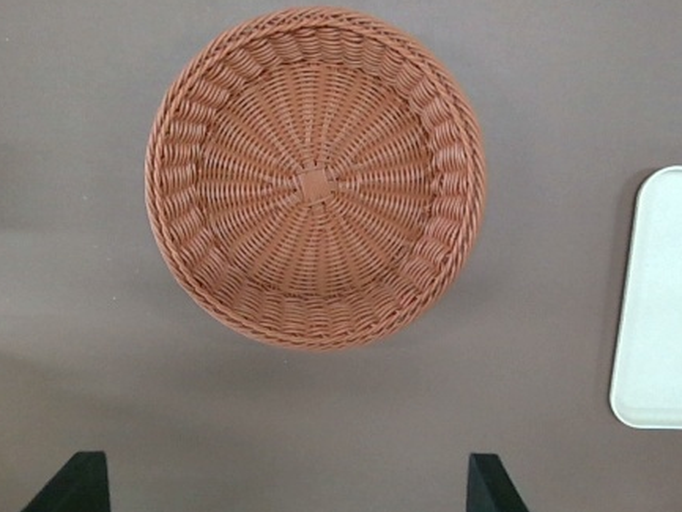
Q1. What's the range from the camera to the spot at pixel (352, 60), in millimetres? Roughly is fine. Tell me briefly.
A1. Close to 539 millimeters.

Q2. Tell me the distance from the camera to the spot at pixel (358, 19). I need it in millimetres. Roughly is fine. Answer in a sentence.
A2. That's 505 millimeters.

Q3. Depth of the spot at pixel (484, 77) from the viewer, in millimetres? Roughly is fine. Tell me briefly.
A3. Somewhere near 566 millimeters.

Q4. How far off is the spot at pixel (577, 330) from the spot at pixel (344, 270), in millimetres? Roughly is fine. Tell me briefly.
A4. approx 242 millimeters

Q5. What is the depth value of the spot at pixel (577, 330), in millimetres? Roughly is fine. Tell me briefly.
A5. Around 609 millimeters.

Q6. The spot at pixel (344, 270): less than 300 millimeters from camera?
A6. No

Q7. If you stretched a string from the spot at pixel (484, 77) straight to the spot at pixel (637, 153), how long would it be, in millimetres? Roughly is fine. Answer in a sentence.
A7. It comes to 164 millimeters.

